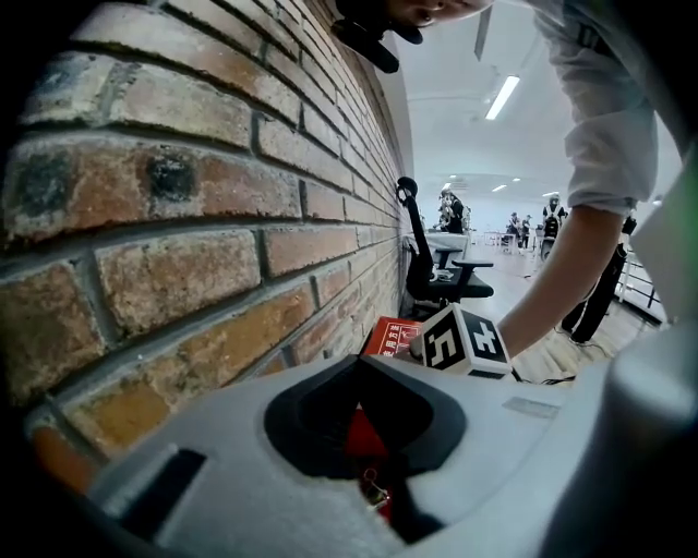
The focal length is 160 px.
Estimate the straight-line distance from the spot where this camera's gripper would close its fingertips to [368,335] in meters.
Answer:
0.386

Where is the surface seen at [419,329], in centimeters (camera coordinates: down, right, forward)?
(15.7, 19.5, 44.1)

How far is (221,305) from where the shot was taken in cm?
10.1

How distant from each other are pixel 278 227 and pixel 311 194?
0.076 m

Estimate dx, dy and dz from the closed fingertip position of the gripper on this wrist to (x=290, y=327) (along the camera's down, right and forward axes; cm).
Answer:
(0.4, -7.5, 6.0)

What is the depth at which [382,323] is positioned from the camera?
0.478 m

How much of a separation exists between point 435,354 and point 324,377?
12.0 centimetres

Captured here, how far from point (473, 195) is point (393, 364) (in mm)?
5666

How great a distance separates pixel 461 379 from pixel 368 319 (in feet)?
1.318

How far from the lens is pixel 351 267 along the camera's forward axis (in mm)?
337

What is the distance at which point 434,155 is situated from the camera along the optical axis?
10.175 feet

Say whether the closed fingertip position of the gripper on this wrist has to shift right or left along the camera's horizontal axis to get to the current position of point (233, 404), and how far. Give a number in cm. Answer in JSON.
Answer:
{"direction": "left", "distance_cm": 5.8}

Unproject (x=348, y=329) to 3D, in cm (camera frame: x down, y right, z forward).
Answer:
(11.2, -0.7, 32.8)

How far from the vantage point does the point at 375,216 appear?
523 mm

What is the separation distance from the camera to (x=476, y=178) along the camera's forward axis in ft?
10.840

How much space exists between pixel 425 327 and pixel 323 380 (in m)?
0.146

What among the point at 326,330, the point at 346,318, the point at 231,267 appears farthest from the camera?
the point at 346,318

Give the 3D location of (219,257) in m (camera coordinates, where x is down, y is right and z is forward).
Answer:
(-0.013, -0.094, 0.099)

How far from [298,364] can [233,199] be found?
18.7 cm

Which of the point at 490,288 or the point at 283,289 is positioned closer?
the point at 283,289

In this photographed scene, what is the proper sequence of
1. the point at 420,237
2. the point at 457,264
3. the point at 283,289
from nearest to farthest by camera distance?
the point at 283,289 → the point at 457,264 → the point at 420,237

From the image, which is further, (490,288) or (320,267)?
(490,288)

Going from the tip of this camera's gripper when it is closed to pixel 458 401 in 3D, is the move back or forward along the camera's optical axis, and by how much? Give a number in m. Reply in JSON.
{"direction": "back", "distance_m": 0.059}

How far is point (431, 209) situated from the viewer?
4.001m

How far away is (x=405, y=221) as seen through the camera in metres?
1.637

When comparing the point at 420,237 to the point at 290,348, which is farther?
the point at 420,237

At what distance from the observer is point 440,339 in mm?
146
